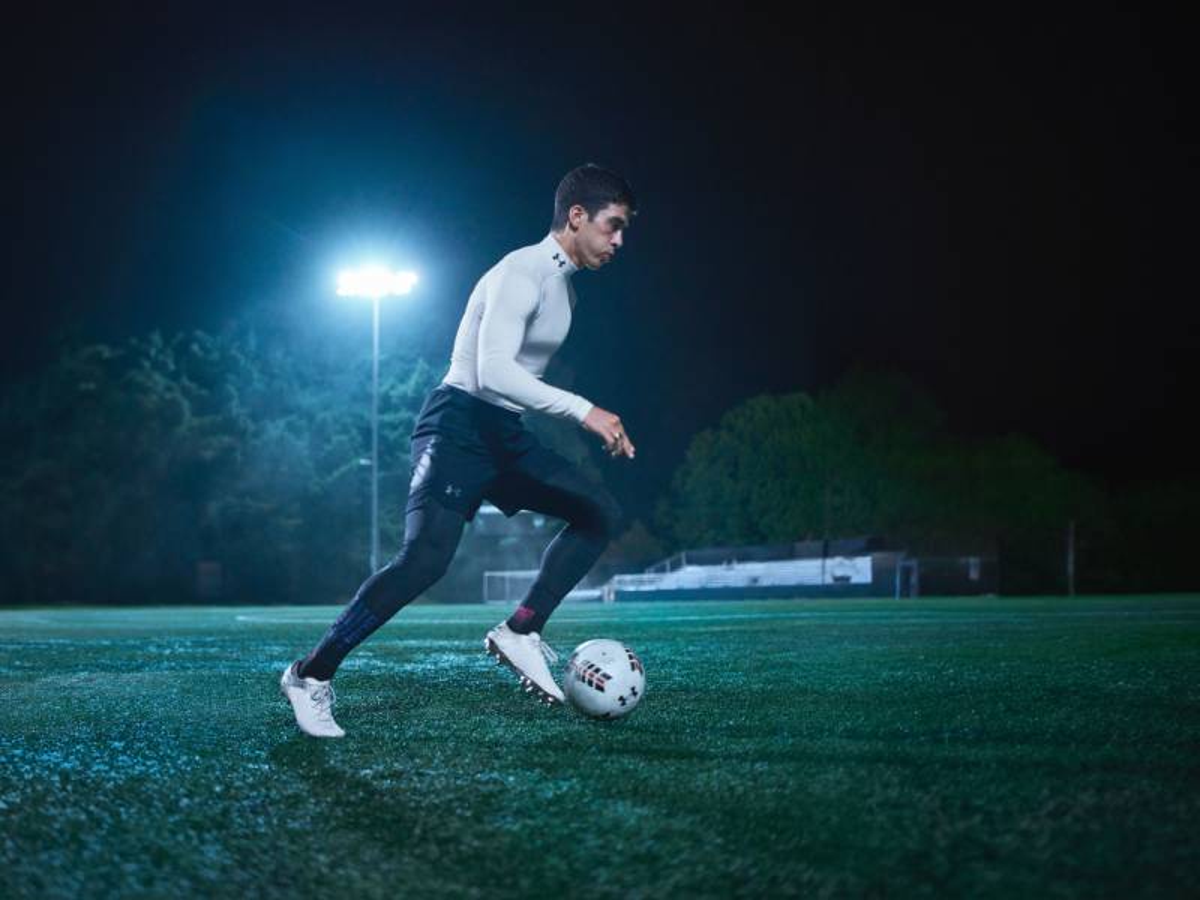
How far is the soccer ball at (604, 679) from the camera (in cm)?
441.0
